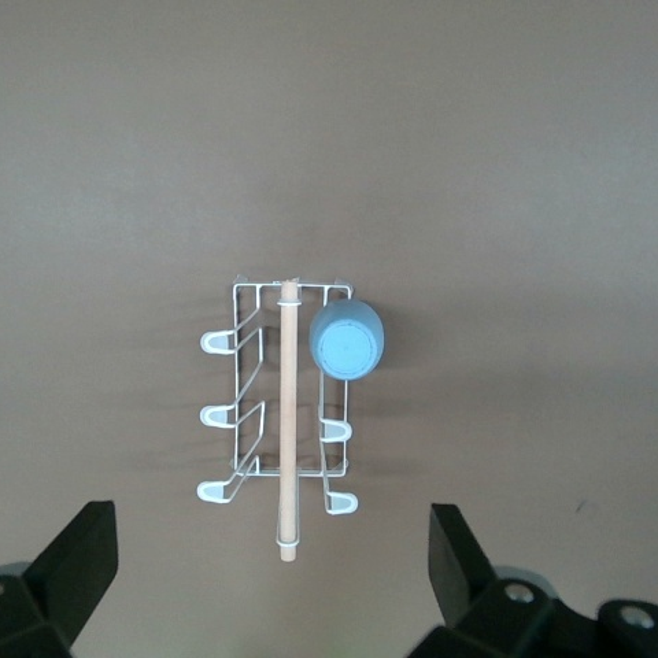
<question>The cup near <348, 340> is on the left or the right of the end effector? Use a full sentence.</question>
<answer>For alignment with the cup near <348, 340>, the direction of travel is right.</answer>
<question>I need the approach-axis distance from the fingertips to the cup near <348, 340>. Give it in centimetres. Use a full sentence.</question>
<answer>The cup near <348, 340> lies ahead of the gripper tips, along the gripper axis, by 29.4 cm.</answer>
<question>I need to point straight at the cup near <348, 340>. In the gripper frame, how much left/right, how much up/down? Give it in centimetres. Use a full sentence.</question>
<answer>The sideways and vertical offset from the gripper's axis to the cup near <348, 340> is 4.6 cm right and 3.2 cm up.</answer>
